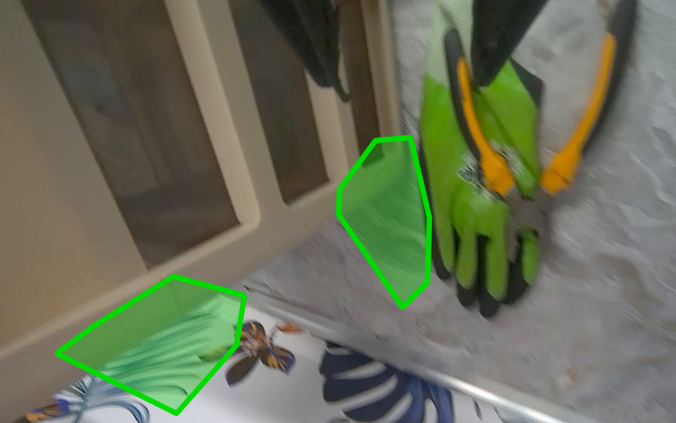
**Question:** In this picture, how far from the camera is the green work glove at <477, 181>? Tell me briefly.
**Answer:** 26.5 cm from the camera.

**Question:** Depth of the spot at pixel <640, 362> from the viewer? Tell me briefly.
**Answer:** Its depth is about 23.3 cm.

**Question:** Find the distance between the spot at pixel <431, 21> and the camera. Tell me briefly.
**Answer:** Roughly 26.4 cm.

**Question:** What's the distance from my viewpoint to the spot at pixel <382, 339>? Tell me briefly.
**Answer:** Its depth is about 39.9 cm.

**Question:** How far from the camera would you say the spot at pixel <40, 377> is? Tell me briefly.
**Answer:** That's 13.3 cm.

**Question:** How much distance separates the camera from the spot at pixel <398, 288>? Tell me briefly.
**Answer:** Around 35.9 cm.

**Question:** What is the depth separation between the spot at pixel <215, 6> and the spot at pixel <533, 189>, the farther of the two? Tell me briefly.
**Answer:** Something like 7.2 cm.

